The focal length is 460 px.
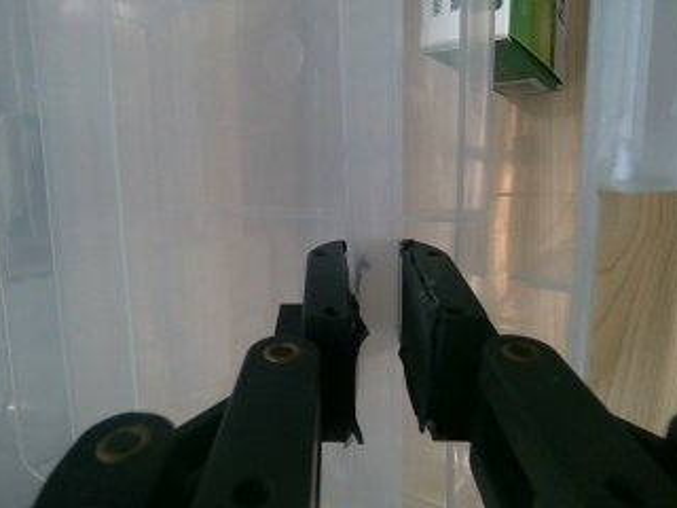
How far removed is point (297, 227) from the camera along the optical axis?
0.634ft

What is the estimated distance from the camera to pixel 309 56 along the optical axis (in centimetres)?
18.2

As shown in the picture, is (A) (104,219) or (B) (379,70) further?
(A) (104,219)

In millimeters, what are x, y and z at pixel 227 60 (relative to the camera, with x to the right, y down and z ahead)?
(-48, -84, 198)

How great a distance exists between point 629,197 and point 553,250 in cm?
3.9

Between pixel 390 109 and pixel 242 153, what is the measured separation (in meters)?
0.109

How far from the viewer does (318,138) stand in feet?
0.602

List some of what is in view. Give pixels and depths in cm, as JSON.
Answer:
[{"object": "carton", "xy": [523, 43], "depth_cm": 14.6}]

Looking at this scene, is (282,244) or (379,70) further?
(282,244)

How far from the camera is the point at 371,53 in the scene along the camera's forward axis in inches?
4.24

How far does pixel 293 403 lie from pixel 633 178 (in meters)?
0.112

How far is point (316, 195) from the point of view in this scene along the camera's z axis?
7.37 inches

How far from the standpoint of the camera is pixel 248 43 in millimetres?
193

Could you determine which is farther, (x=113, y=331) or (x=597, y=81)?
(x=113, y=331)

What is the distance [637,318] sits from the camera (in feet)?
0.680

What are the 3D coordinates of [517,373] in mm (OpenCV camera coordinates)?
(26, 17, 68)

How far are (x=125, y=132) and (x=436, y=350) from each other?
20.2cm

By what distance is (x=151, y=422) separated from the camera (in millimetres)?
62
